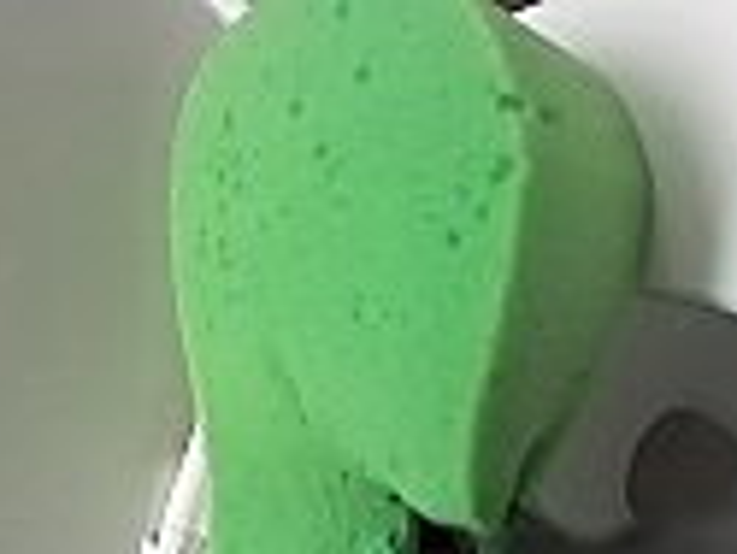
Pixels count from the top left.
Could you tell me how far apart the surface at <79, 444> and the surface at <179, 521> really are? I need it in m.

approx. 0.057 m

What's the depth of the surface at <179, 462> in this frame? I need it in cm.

approx. 24.4 cm

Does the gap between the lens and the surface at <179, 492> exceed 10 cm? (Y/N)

Y

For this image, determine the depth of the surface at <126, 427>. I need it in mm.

approx. 235 mm

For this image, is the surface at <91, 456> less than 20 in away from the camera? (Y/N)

Y

